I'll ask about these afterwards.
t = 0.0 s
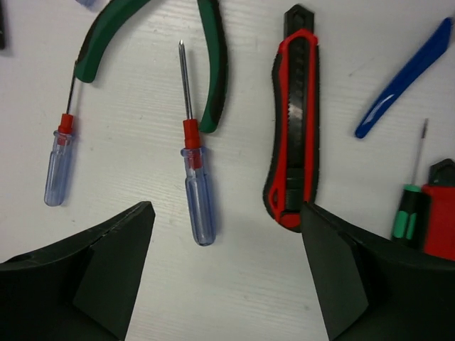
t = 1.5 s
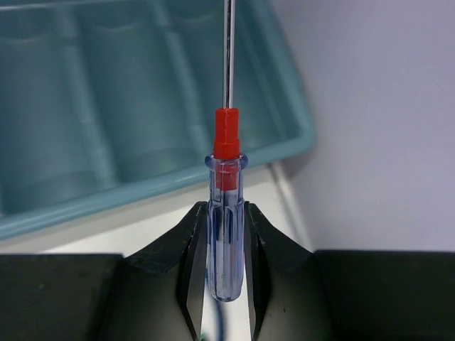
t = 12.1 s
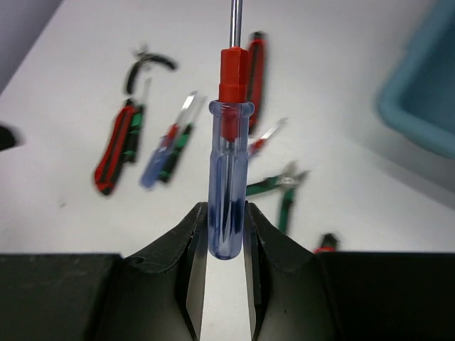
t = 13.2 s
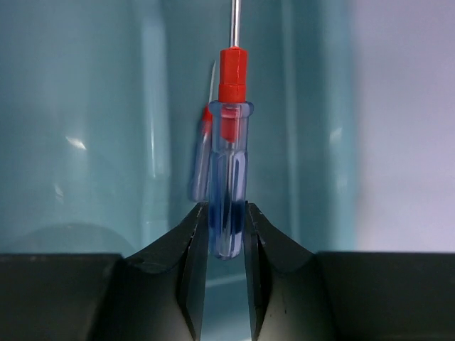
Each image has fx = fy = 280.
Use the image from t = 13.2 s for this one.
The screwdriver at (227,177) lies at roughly 12.7cm from the camera.
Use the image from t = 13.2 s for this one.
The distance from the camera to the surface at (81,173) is 19.7cm.
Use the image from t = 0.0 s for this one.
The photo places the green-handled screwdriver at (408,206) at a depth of 20.3cm.
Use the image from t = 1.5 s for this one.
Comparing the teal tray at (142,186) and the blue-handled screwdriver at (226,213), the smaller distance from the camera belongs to the blue-handled screwdriver.
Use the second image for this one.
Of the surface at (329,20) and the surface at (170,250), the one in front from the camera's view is the surface at (170,250).
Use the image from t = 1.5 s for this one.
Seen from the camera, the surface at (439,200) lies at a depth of 23.0cm.
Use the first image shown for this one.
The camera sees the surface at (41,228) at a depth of 26.5cm.
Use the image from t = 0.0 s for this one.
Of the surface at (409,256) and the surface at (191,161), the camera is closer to the surface at (409,256).
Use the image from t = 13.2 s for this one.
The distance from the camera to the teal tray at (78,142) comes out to 19.9cm.
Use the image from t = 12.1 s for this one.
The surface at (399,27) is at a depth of 37.6cm.
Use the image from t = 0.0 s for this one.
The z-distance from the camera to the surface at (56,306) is 6.8cm.
